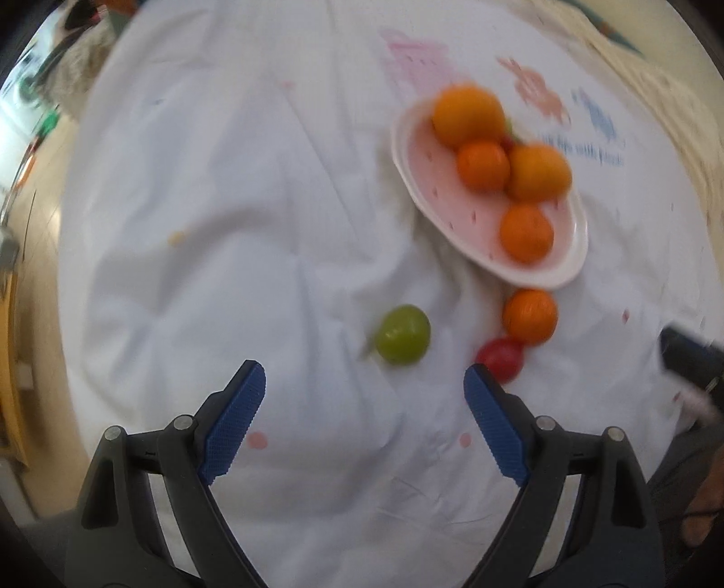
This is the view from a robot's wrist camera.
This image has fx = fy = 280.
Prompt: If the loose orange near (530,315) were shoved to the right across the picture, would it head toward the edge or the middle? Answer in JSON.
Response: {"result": "the edge"}

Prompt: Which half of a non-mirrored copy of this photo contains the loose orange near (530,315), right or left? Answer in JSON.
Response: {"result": "right"}

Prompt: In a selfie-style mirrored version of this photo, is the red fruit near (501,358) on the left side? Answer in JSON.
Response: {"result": "yes"}

